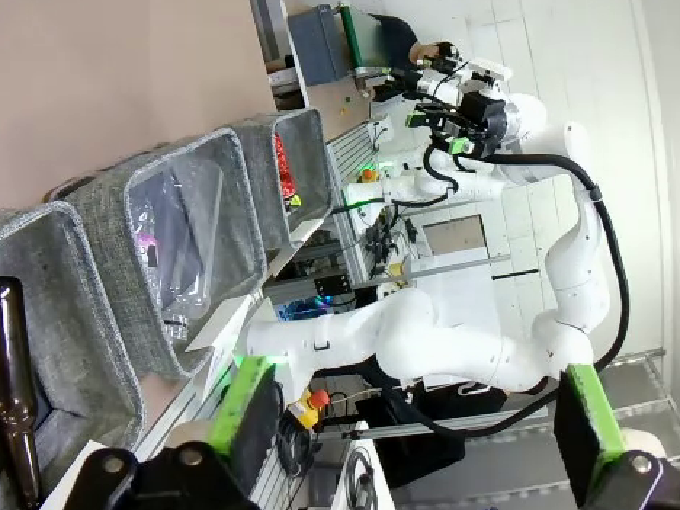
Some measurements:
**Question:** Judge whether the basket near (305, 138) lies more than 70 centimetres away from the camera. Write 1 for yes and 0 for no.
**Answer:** 1

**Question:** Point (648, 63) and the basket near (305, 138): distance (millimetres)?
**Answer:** 3078 millimetres

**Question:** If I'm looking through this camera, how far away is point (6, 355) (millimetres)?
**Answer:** 344 millimetres

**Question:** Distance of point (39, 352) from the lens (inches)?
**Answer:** 16.4 inches

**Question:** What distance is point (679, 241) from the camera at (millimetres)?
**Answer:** 3088 millimetres

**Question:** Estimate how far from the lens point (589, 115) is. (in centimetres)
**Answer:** 331.2 centimetres

